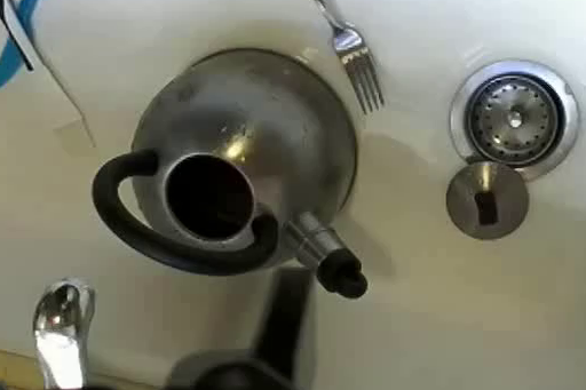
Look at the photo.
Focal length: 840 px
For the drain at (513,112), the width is 110 millimeters.
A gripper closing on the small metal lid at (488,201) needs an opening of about 73 millimeters.
